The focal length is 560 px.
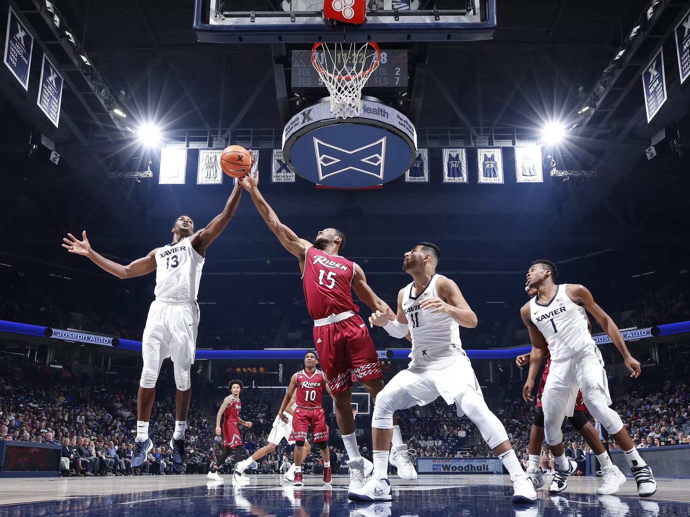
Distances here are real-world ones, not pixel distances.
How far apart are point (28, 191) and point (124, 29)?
8.74 m

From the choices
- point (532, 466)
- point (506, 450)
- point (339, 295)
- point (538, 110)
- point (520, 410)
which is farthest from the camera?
point (520, 410)

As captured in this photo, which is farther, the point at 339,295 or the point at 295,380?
the point at 295,380

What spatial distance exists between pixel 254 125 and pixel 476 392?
17564mm

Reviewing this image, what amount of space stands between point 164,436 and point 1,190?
11.5 m

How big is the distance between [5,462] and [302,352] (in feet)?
50.1

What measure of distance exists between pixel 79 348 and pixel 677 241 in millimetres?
27446

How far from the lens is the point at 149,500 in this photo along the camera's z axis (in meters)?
4.83

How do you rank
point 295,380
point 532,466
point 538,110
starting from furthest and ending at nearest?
point 538,110
point 295,380
point 532,466

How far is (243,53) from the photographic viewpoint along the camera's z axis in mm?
16472

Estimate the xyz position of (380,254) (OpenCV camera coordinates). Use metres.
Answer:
(1.80, -0.23, 28.17)

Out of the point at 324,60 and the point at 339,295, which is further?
the point at 324,60

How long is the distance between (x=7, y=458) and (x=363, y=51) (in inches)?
487

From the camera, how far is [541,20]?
14.6 metres

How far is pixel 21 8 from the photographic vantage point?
1228cm

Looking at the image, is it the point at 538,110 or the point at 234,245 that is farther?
the point at 234,245

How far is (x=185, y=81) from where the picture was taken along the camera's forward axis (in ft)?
58.1

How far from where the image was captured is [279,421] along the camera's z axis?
10731 mm

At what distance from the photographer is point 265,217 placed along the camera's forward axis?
547 centimetres

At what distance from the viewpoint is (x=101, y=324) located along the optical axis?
89.3 feet

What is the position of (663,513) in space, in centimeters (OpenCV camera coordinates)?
(198, 159, 343)

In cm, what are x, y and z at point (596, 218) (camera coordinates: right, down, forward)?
(1069, -169, 2358)

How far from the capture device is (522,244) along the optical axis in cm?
2715
